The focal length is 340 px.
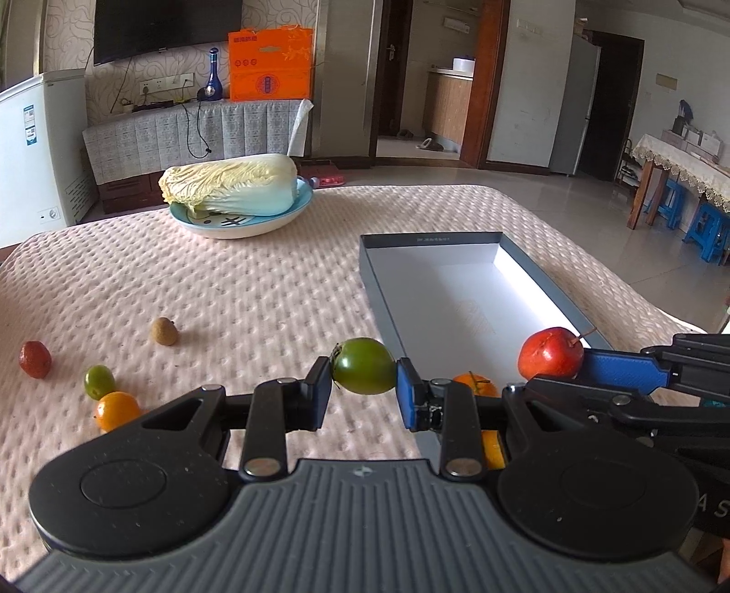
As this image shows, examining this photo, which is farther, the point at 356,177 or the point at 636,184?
the point at 636,184

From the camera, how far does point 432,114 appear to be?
3135 mm

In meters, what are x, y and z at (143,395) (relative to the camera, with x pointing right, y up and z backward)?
(-0.164, -0.082, -0.206)

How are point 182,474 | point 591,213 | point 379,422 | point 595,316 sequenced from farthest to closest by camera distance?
point 591,213 → point 595,316 → point 379,422 → point 182,474

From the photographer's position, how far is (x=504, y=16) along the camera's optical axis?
1.757 m

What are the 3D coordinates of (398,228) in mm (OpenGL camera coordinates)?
(46, 76, -450)

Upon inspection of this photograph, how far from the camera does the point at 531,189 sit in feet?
7.723

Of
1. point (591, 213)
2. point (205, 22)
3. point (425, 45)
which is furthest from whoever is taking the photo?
point (425, 45)

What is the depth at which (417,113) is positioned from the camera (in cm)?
325.6

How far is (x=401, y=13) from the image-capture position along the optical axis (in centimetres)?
254.6

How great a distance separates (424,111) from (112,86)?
294.9 centimetres

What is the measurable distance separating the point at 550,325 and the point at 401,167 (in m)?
2.275

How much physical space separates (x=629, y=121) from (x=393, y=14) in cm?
297.3

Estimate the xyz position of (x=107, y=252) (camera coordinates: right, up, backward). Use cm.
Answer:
(-33.8, 4.4, -35.6)

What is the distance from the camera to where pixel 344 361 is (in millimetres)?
146

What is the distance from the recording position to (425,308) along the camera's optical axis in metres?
0.312

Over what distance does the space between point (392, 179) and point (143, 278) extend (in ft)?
6.543

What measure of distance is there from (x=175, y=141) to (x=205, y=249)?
55.28 inches

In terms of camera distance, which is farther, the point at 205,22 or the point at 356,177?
the point at 356,177

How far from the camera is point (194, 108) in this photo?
52.15 inches

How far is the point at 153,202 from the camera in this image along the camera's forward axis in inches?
59.28

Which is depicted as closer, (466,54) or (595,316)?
(595,316)

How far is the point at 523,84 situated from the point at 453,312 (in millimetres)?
2743
